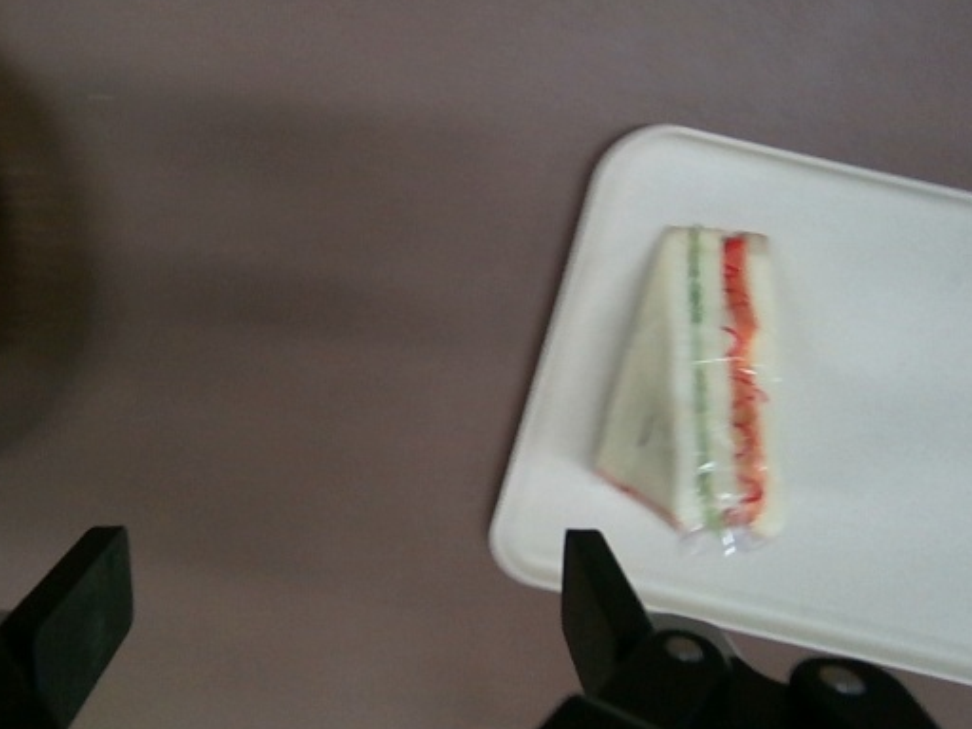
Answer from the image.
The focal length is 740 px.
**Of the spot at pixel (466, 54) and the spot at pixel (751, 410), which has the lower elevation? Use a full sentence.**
Of the spot at pixel (466, 54) and the spot at pixel (751, 410), the spot at pixel (466, 54) is lower.

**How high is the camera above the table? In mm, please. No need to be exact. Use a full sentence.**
The camera is 372 mm above the table.

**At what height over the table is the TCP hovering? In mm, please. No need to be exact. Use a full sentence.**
The fingertips are 233 mm off the table.

